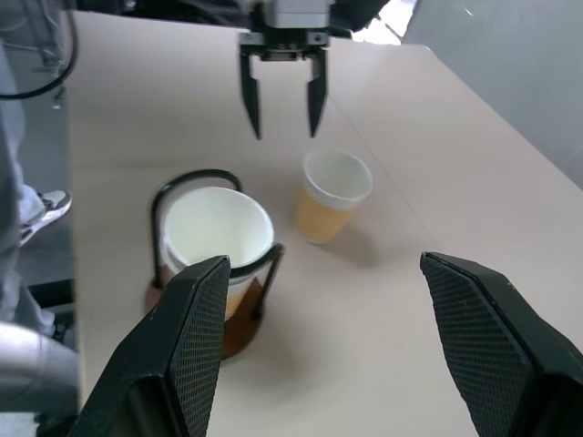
Input: Estimate the distance between the camera and point 244,339. (in centimeters) Leave out the unit.
Output: 29.9
Input: Can you tell how far point 122,366 is from the camera? (in centimeters) Leave out the unit.
Output: 6.0
Input: Depth estimate for point 482,403, please. (in centimeters) Leave out the unit.
Output: 7.3
Input: I'm checking: point 323,35 further than 60 centimetres from the camera? (yes/no)
Output: no
Input: Can you tell how far point 396,205 is from the camera? (in centimeters) Leave out the unit.
Output: 47.6
Input: In this image, is point 166,340 over 10 centimetres away from the camera? (yes/no)
Output: no
